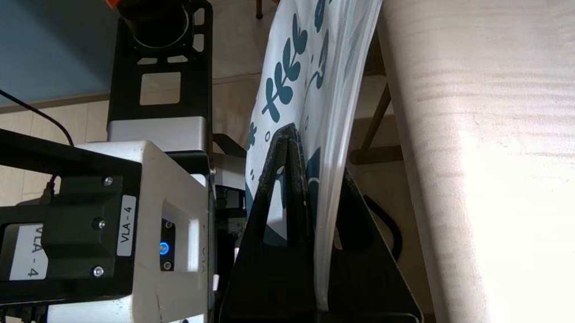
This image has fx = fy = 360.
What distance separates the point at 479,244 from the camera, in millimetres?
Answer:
Somewhere near 286 millimetres.
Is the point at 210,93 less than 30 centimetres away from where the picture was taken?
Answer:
no
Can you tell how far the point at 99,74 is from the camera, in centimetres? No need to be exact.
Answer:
116 centimetres from the camera.
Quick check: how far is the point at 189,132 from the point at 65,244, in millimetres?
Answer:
The distance is about 308 millimetres.
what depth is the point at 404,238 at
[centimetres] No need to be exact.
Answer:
Depth: 105 centimetres.
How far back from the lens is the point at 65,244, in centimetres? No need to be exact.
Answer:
23 centimetres.
